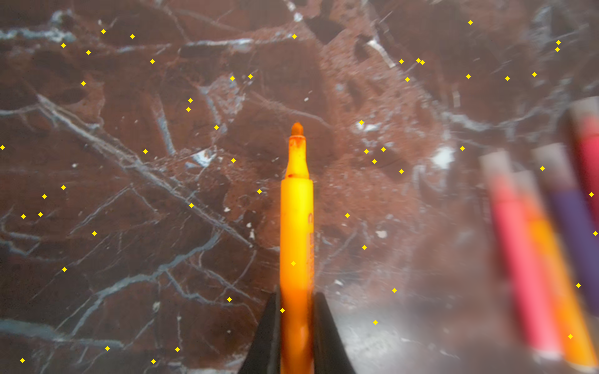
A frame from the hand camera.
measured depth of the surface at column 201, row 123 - 0.130 m
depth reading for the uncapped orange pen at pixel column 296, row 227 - 0.090 m
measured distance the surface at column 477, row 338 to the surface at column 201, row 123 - 0.227 m
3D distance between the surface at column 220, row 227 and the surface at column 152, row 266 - 0.039 m
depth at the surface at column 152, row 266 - 0.113 m
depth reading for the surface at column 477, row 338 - 0.143 m
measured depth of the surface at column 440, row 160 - 0.161 m
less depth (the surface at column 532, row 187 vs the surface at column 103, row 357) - the surface at column 103, row 357
